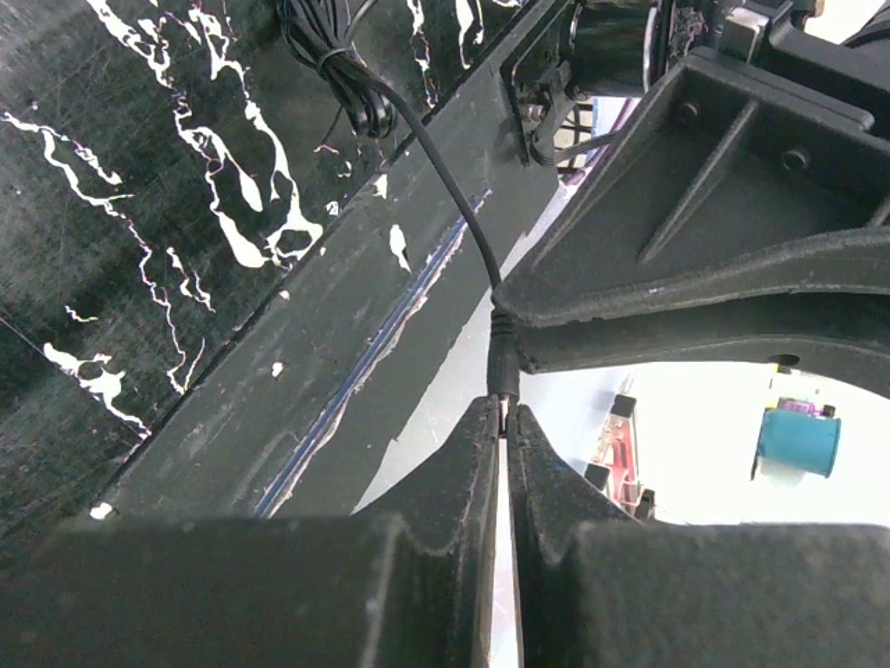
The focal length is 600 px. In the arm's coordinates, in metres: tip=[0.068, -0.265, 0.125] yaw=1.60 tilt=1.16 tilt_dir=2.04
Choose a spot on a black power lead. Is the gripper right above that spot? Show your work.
Black power lead: at (367, 98)
Spot straight below the gripper: (176, 322)
Offset right in the picture ≈ 0.089 m
Offset up in the picture ≈ 0.061 m
Picture right, in the arm's axes = (cos(yaw), sin(yaw)) = (cos(1.60), sin(1.60)) = (-0.029, 1.000)
Picture up, in the arm's axes = (-sin(yaw), cos(yaw)) = (-1.000, -0.029)
Move = offset right × picture right + offset up × picture up = 0.089 × (-0.029, 1.000) + 0.061 × (-1.000, -0.029) = (-0.064, 0.087) m
New position = tip + move = (0.068, -0.265) + (-0.064, 0.087) = (0.004, -0.178) m
Distance to move = √((-0.064)² + 0.087²) = 0.108 m
Lined up (within 0.02 m)? 0.108 ≥ 0.02, so no
